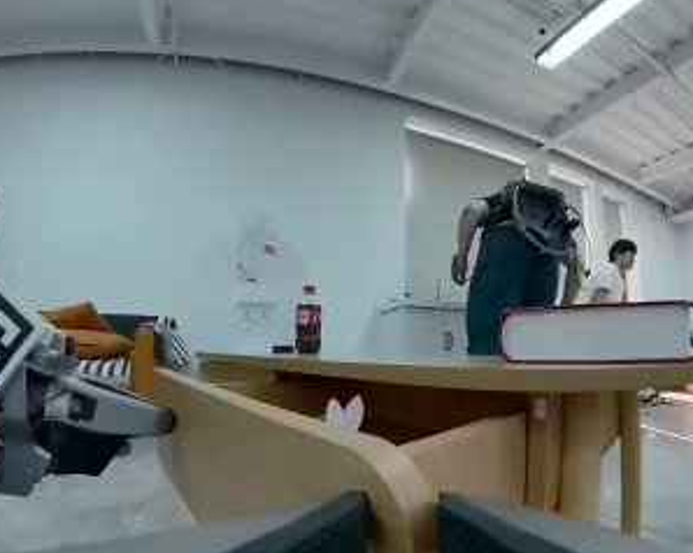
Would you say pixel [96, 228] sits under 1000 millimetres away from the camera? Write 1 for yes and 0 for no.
0
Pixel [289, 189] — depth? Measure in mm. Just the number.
2747
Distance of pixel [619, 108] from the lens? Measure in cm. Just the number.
290
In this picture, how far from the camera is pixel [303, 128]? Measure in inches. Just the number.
113
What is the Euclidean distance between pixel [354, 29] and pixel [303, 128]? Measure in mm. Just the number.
921
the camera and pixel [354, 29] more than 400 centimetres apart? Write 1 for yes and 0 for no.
0
